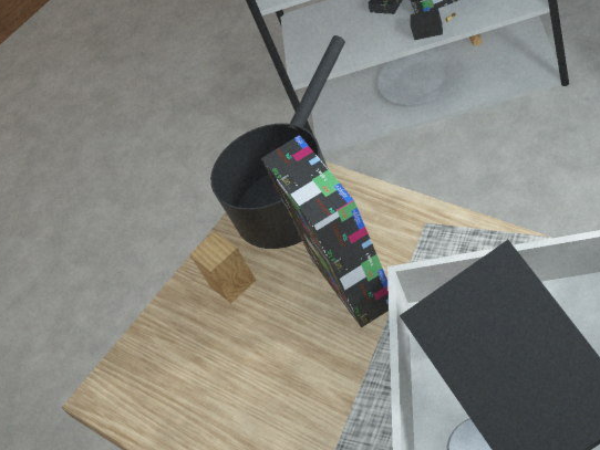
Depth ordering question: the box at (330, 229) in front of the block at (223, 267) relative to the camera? Yes
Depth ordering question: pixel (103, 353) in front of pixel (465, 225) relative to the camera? No
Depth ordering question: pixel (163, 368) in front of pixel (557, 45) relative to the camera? Yes
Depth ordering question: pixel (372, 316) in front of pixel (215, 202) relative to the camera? Yes
